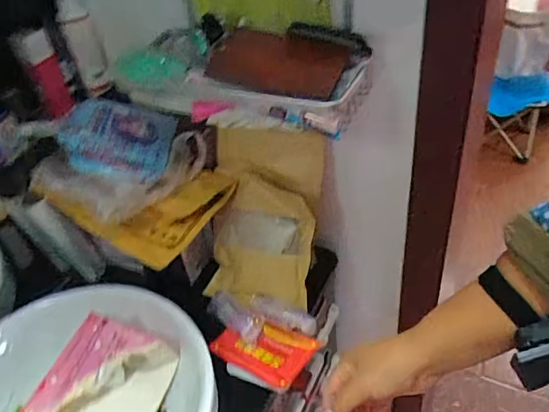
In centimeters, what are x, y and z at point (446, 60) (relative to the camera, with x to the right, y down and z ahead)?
(22.3, -18.9, 65.6)

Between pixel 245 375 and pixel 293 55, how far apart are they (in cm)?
45.2

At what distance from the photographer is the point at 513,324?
0.446 metres

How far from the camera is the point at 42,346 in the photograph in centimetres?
77.1

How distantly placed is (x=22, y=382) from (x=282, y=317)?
0.404 meters

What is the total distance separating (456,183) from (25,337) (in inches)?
28.39

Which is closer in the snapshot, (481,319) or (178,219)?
(481,319)

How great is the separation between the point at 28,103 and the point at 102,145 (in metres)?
0.152

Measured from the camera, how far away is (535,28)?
227.8 centimetres

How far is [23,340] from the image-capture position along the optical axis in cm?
76.2

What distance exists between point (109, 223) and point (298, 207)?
290mm

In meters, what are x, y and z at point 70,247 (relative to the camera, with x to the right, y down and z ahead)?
(-0.353, 0.072, 0.876)

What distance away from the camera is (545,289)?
42.1 cm

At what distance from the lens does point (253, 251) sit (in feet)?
2.718

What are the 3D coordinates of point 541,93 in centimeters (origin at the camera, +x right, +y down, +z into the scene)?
(121.2, -50.8, 229.5)

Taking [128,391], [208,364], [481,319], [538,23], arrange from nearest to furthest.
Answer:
1. [481,319]
2. [208,364]
3. [128,391]
4. [538,23]

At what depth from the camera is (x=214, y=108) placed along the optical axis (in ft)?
2.155

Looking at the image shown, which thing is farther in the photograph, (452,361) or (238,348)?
(238,348)

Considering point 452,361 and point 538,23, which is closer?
point 452,361

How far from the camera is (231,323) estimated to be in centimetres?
78.5

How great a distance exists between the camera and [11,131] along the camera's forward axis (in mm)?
755

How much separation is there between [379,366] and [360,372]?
20 millimetres

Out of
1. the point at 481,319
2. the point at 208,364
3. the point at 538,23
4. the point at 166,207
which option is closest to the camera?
the point at 481,319
